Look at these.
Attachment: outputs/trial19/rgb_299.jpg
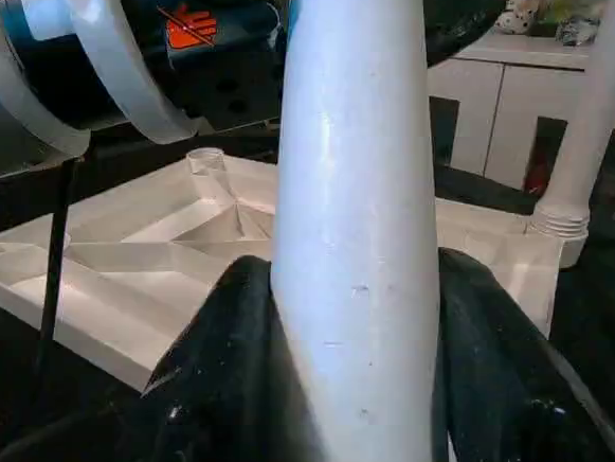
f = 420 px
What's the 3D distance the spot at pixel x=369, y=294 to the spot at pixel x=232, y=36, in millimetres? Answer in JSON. {"value_mm": 99}
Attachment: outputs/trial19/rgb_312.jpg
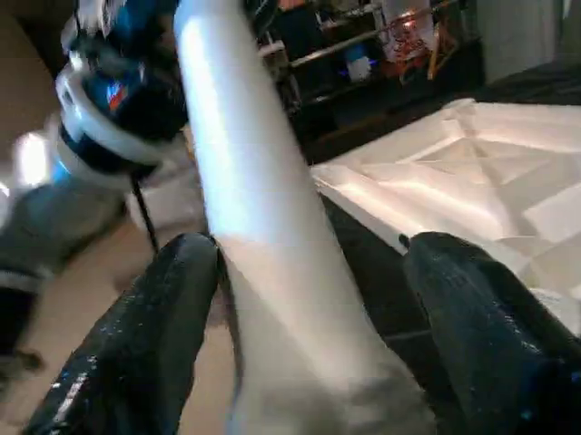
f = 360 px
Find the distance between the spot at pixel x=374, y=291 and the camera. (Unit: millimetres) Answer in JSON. {"value_mm": 367}
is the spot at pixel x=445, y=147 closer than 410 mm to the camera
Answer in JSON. {"value": false}
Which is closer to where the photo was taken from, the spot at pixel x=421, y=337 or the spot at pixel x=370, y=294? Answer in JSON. {"value": "spot at pixel x=421, y=337"}
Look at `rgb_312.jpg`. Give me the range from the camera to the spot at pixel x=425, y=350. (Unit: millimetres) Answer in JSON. {"value_mm": 286}
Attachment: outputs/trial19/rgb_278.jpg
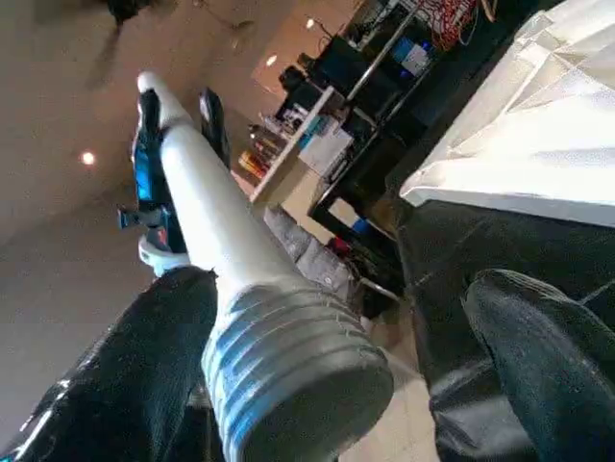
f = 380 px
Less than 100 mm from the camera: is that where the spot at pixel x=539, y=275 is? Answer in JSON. {"value": false}
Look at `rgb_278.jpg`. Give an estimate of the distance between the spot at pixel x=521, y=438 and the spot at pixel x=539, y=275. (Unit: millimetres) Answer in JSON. {"value_mm": 121}
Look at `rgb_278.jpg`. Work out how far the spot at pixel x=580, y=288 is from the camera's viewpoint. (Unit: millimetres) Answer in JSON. {"value_mm": 251}
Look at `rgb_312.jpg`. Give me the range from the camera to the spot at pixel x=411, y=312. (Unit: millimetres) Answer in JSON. {"value_mm": 328}
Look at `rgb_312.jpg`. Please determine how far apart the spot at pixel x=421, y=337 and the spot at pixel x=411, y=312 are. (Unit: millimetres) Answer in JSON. {"value_mm": 33}
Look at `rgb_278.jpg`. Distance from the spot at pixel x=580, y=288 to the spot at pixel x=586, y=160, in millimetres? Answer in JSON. {"value_mm": 104}
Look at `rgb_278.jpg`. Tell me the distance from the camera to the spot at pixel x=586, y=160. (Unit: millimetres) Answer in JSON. {"value_mm": 289}
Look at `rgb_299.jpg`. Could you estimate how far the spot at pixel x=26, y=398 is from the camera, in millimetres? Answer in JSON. {"value_mm": 268}
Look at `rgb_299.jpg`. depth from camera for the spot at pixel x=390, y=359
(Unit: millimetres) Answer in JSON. {"value_mm": 76}
